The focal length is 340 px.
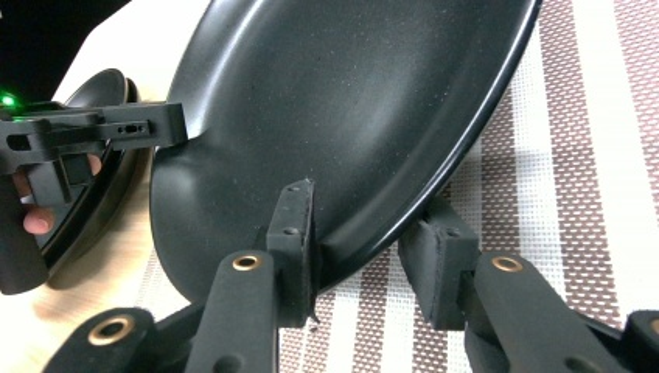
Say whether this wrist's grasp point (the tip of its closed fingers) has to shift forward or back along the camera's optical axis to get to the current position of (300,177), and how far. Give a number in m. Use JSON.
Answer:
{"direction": "forward", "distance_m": 0.031}

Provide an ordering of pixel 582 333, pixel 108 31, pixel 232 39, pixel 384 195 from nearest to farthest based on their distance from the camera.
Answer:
pixel 582 333 < pixel 384 195 < pixel 232 39 < pixel 108 31

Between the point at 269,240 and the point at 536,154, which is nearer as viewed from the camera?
the point at 269,240

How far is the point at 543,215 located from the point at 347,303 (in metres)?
0.077

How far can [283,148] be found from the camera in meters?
0.165

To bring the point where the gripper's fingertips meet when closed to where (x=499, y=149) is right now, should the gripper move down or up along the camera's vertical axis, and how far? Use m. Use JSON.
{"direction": "up", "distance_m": 0.020}

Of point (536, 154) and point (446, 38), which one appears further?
point (536, 154)

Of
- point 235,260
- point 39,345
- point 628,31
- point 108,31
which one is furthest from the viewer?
point 108,31

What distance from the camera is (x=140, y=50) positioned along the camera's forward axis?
42.0 cm

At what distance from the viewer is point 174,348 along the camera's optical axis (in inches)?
2.45

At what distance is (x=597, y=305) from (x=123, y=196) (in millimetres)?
306

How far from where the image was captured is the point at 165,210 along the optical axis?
185mm

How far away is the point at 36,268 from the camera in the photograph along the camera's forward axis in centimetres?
21.2

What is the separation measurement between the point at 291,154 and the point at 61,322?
0.817 ft

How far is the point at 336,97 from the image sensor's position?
0.487ft

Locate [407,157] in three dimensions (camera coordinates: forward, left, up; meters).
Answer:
(0.094, -0.022, 0.008)

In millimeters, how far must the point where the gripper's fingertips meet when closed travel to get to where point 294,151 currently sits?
58

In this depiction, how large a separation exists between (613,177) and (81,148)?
0.236m

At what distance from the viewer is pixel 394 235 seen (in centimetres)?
7.6

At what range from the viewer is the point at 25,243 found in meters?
0.206

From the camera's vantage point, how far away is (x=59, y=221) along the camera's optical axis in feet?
0.949

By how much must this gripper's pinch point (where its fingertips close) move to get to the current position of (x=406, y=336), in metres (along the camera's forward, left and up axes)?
(0.006, -0.018, -0.046)

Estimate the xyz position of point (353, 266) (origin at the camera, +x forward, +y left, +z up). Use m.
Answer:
(0.080, -0.006, -0.019)

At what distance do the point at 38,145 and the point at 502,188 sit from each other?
20.7 cm

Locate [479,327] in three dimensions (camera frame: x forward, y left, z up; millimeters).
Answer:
(67, -30, -28)

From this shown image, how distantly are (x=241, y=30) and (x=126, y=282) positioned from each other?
0.188 metres

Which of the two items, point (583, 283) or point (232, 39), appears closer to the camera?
point (583, 283)
